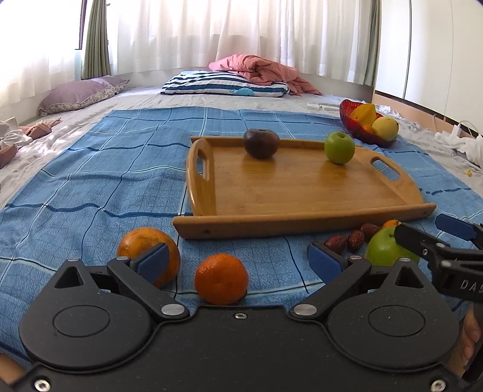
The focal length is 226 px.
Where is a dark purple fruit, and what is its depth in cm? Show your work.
Pixel: (261, 143)
Edges: (243, 144), (279, 144)
Apparent span = 279 − 243 = 36 px
Real span ≈ 6.1 cm
Depth = focal length × real span ÷ apparent span = 226 × 6.1 ÷ 36 = 38.3 cm
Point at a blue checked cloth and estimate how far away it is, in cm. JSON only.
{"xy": [90, 181], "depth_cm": 29.8}
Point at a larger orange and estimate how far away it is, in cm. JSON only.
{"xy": [140, 239], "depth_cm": 15.9}
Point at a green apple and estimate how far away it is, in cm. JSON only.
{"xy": [340, 147], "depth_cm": 37.2}
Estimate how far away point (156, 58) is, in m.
1.42
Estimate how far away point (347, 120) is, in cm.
61.2
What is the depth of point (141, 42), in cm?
133.7
